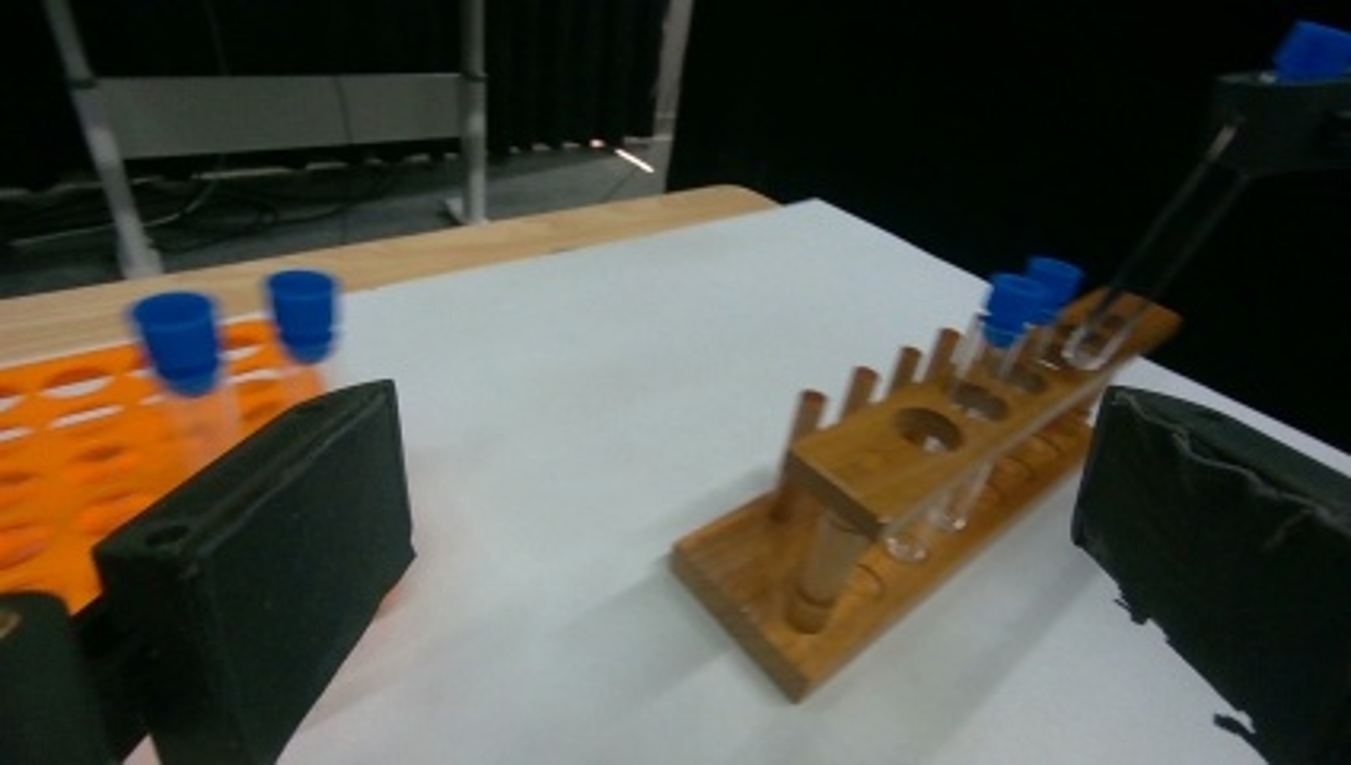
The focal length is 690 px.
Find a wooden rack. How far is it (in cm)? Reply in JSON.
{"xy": [775, 553], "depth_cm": 25.5}
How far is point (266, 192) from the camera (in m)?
1.82
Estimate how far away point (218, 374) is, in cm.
15.5
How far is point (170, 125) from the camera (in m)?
1.34
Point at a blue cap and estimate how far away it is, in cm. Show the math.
Location: (176, 313)
Edges: (170, 295), (184, 393)
Size in the image = sqrt((184 - 170)^2 + (393 - 295)^2) = 99 px
True size ≈ 2.1 cm
Distance from the camera = focal length * true size / size in the image = 690 * 2.1 / 99 = 14.6 cm
